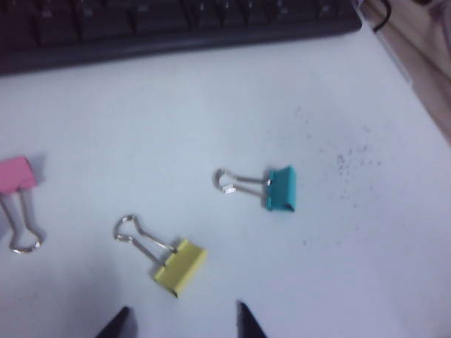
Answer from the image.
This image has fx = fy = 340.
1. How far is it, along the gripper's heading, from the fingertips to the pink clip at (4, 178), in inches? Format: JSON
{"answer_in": 3.3}
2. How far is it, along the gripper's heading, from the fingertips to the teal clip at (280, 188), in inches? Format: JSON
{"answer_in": 4.3}
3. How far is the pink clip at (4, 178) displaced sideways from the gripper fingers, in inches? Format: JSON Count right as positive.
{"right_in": -3.9}
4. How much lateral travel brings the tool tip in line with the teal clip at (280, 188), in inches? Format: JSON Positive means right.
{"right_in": 1.8}
